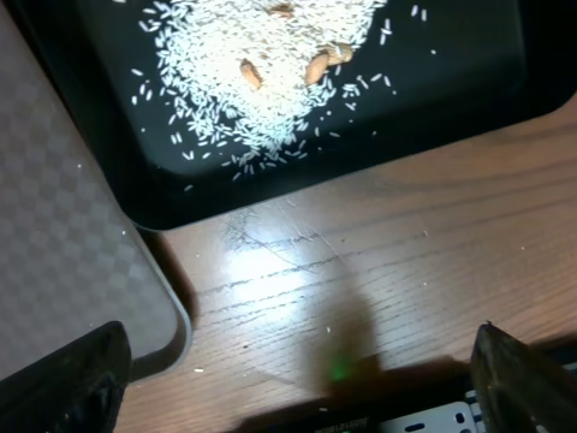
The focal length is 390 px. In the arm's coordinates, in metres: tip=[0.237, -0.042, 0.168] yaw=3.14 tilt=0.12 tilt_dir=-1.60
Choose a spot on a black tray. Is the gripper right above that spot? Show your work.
Black tray: at (485, 65)
Spot straight below the gripper: (296, 185)
Offset right in the image ≈ 0.117 m
Offset up in the image ≈ 0.078 m
Image right, in the arm's axes = (cos(yaw), sin(yaw)) = (cos(3.14), sin(3.14)) = (-1.000, 0.002)
Image up, in the arm's axes = (-sin(yaw), cos(yaw)) = (-0.002, -1.000)
Move = offset right · image right + offset up · image up = 0.117 · (-1.000, 0.002) + 0.078 · (-0.002, -1.000) = (-0.117, -0.078) m
Goal = tip + move = (0.237, -0.042) + (-0.117, -0.078) = (0.120, -0.120) m
Length of the move = √((-0.117)² + (-0.078)²) = 0.141 m
Lined up (within 0.02 m)? 0.141 ≥ 0.02, so no
